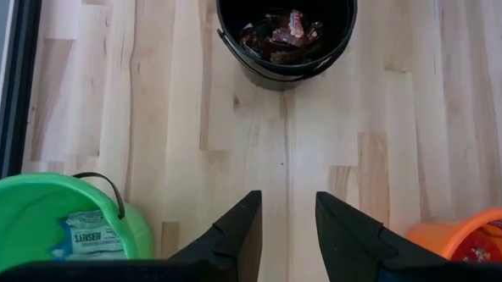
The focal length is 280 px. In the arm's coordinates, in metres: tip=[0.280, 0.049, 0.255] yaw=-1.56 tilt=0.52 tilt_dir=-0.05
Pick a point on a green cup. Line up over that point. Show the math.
Green cup: at (69, 229)
Going straight down, the gripper lands at: (266, 201)
Gap right in the picture ≈ -0.232 m
Gap up in the picture ≈ -0.032 m
Picture right, in the arm's axes = (cos(yaw), sin(yaw)) = (cos(-1.56), sin(-1.56)) = (0.011, -1.000)
Picture up, in the arm's axes = (-sin(yaw), cos(yaw)) = (1.000, 0.011)
Move = gap right × picture right + gap up × picture up = -0.232 × (0.011, -1.000) + (-0.032) × (1.000, 0.011) = (-0.035, 0.232) m
Target = tip + move = (0.280, 0.049) + (-0.035, 0.232) = (0.245, 0.281) m
Distance to move = √((-0.035)² + 0.232²) = 0.235 m
Lined up to begin with (within 0.02 m)? 0.235 ≥ 0.02, so no
